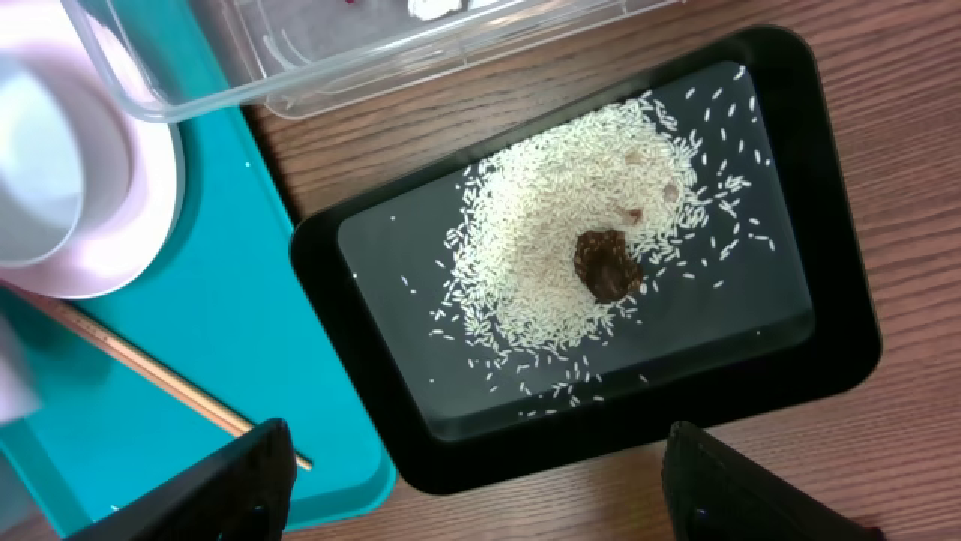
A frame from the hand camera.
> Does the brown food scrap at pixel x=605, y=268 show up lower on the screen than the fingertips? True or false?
False.
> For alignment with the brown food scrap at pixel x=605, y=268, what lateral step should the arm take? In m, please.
0.074 to the right
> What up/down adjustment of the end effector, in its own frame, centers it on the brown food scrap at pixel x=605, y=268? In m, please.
0.046 down
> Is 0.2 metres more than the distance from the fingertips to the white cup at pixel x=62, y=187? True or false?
False.
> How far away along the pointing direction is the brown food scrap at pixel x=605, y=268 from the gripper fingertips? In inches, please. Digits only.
7.3
